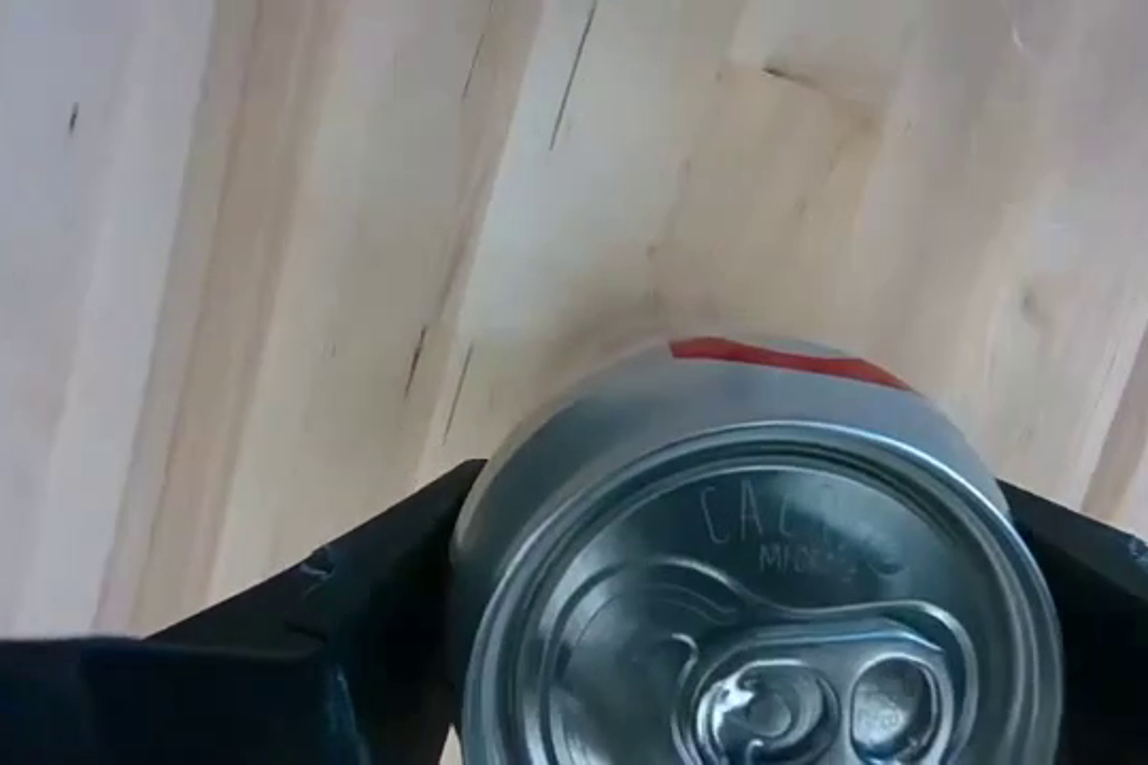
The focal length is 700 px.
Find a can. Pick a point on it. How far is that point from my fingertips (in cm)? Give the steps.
Where the fingertips would meet: at (721, 499), depth ≈ 10.9 cm
Can: at (751, 593), depth ≈ 7.2 cm
Forward = object depth - fingertip depth = 7.2 - 10.9 = -3.7 cm
Right of the fingertips ≈ 0.0 cm
Down from the fingertips ≈ 0.4 cm
Distance = √(forward² + right² + down²) = √((-3.7)² + 0.0² + 0.4²) = 3.7 cm
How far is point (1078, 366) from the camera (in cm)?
18.7
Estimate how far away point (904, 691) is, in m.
0.074
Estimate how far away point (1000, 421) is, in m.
0.187
